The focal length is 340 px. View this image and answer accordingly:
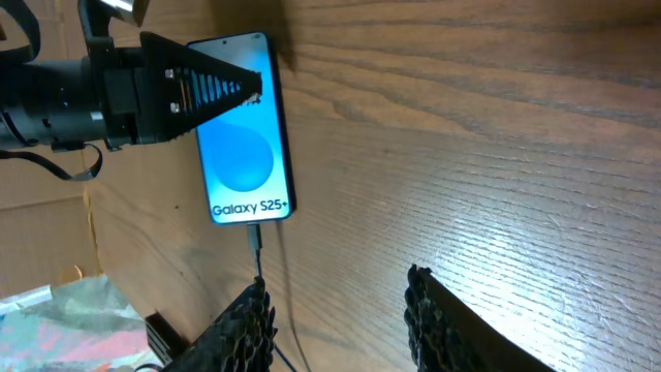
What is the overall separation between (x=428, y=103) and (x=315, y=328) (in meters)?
0.219

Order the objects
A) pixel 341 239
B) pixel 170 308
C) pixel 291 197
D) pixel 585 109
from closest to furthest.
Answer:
1. pixel 585 109
2. pixel 341 239
3. pixel 291 197
4. pixel 170 308

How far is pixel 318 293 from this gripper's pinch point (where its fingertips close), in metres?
0.207

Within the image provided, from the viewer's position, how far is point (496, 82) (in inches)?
6.71

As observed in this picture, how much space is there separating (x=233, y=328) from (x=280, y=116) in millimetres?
226

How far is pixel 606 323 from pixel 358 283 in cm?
14.8

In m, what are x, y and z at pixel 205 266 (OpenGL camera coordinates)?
(-0.160, -0.106, -0.436)

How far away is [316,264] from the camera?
28.8cm

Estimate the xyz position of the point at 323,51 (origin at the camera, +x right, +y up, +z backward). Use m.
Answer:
(-0.003, 0.096, -0.242)

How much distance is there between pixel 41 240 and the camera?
759 mm

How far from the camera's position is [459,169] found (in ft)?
0.627

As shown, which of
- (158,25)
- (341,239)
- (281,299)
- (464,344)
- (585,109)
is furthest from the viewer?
(158,25)

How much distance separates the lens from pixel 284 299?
1.076ft

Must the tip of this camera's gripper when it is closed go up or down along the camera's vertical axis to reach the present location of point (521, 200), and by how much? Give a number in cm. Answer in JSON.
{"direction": "up", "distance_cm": 2.6}

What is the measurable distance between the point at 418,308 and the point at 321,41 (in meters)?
0.211

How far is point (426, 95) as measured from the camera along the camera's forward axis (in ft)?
0.644

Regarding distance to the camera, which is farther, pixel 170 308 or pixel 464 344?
pixel 170 308

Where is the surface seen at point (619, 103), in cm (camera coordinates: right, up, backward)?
(12.4, 3.4, -14.0)

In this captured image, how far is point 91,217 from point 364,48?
0.862 m

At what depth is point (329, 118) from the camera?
9.78 inches

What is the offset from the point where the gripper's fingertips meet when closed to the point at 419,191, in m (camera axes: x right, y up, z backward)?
(0.058, 0.030, -0.115)

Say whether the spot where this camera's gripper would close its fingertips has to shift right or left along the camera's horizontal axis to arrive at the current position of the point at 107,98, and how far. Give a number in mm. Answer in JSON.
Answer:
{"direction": "left", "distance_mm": 132}

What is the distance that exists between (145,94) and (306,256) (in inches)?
6.94

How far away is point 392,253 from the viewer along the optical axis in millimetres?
232

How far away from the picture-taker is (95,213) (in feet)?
2.569

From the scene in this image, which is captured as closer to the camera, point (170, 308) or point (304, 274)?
point (304, 274)

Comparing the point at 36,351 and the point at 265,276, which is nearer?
the point at 265,276
